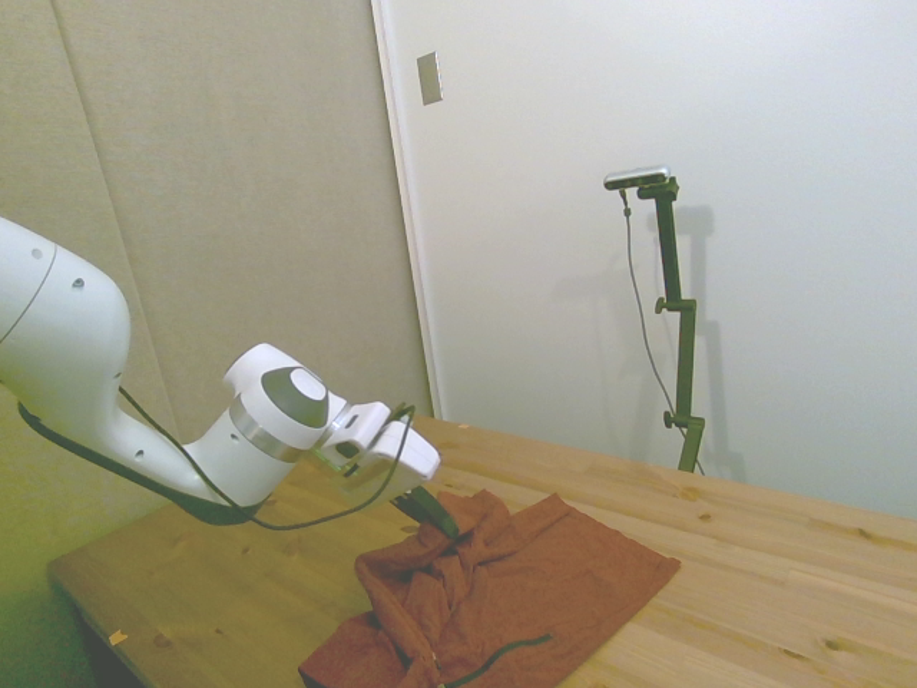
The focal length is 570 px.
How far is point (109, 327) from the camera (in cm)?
44.2
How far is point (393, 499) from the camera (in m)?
0.731
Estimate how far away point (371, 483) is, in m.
0.712
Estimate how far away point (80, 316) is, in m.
0.422
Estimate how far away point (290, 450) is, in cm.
58.1
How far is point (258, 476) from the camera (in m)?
0.577
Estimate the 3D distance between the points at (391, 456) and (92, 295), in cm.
33.1
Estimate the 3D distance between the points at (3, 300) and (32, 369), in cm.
5.7
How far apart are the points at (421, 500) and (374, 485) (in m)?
0.063
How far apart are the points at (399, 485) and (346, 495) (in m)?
0.121
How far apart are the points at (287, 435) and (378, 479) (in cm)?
16.5
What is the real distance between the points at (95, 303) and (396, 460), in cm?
33.8
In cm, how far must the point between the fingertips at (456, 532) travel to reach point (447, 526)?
2.2
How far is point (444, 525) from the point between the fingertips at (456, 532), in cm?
2.7
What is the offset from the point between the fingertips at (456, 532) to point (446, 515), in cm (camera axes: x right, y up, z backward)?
-1.3, 2.6, 1.0
